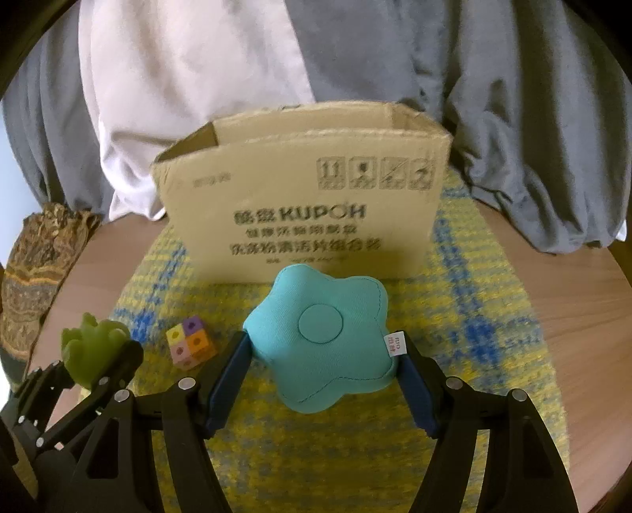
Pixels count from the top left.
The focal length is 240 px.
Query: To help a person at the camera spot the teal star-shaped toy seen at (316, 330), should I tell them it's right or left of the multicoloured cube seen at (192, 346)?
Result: right
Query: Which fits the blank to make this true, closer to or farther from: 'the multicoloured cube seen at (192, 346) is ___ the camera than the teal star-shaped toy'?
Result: farther from
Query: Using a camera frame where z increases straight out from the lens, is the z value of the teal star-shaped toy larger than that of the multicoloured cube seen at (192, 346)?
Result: no
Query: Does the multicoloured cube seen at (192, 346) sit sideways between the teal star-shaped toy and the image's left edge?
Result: yes
